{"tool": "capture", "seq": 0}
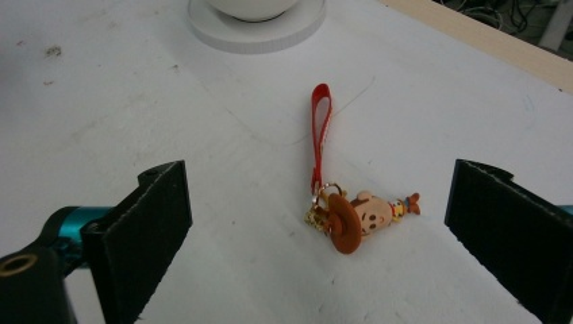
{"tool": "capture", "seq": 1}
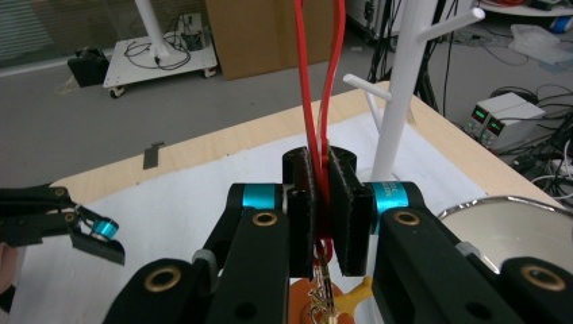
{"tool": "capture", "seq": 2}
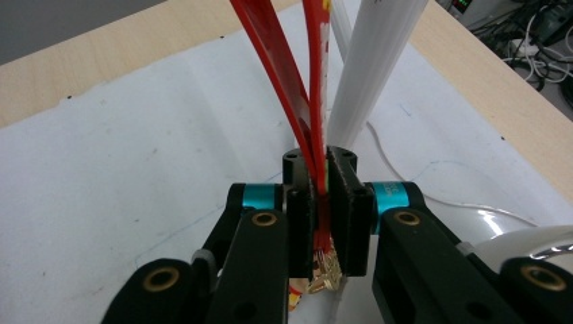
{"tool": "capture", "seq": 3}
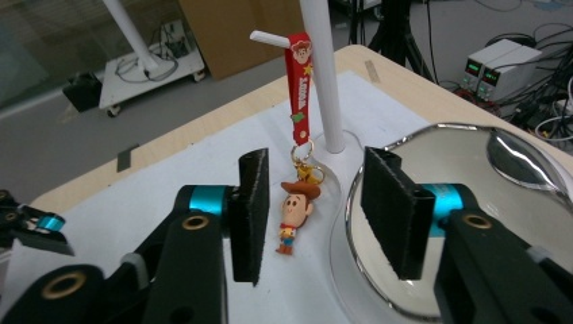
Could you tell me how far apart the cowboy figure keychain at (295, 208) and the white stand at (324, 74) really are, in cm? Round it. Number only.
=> 12
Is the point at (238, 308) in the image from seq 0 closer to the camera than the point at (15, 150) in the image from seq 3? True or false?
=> true
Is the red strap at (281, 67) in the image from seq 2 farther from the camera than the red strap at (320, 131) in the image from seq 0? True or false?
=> false
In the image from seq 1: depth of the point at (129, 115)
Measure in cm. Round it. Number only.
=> 164
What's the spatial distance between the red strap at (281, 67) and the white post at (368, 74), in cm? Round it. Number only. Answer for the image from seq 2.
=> 5
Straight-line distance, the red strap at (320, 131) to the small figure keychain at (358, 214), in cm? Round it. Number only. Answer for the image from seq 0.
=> 9
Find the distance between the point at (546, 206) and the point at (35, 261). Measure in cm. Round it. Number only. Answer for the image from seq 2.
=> 31
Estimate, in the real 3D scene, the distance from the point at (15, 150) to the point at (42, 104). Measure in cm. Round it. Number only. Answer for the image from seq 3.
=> 54
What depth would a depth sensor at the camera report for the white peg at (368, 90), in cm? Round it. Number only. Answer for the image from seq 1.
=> 23
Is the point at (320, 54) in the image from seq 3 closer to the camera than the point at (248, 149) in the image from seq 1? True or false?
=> true
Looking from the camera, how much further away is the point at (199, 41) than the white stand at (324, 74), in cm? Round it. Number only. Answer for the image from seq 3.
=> 142
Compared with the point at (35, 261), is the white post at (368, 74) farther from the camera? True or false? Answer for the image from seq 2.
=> false
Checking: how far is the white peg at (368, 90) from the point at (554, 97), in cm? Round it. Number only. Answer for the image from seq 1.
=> 186
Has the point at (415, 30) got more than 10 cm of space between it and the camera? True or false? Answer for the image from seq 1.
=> true
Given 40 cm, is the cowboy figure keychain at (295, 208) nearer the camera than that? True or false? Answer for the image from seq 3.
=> true
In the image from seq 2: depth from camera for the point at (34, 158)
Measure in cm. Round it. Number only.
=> 21
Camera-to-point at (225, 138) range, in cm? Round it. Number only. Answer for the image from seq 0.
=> 26
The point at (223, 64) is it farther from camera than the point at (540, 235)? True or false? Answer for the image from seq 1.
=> true
